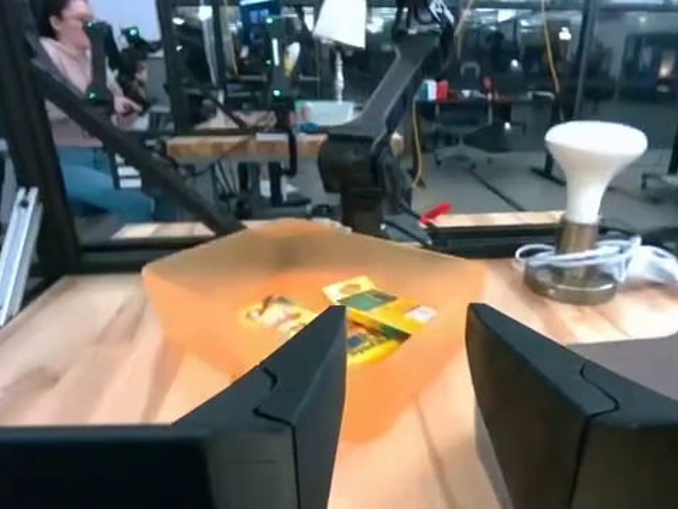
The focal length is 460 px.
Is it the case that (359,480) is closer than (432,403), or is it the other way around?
(359,480)

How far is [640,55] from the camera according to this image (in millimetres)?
3994

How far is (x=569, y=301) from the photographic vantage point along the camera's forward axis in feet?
1.509

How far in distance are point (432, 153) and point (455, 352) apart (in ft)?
14.636

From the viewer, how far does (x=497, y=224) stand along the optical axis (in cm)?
68.4

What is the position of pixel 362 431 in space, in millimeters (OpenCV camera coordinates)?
(16, 116, 301)

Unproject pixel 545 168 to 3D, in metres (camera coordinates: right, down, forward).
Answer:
(2.031, -0.838, 4.361)

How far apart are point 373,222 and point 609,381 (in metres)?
0.495

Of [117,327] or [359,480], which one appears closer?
[359,480]

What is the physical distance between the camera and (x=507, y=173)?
447.4 centimetres

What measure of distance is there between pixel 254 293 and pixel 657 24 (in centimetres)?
492.9

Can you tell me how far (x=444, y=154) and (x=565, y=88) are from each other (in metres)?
1.297

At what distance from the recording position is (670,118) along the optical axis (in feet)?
13.511

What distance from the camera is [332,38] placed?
7.065ft

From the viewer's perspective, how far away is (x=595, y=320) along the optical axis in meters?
0.430

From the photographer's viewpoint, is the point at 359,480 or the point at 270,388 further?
the point at 359,480

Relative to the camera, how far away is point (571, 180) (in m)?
0.455
